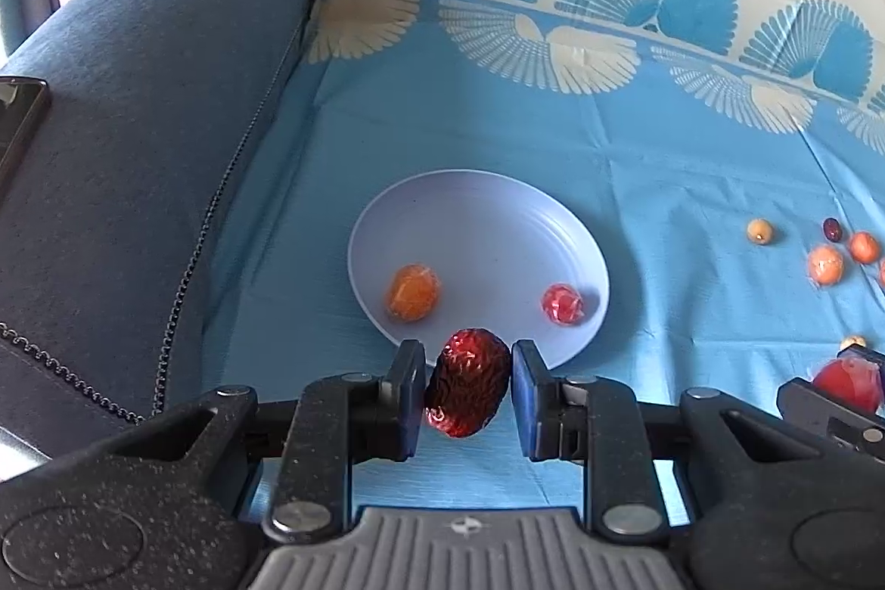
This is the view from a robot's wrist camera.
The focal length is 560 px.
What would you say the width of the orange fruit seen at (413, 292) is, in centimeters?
About 3.5 centimeters.
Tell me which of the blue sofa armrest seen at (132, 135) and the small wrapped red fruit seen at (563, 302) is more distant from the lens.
Farther: the small wrapped red fruit
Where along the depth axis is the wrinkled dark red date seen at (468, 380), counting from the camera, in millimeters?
I'd say 138 millimeters.
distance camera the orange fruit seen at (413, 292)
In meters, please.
The depth is 0.381 meters.
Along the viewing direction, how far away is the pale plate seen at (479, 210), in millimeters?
Roughly 474 millimeters.
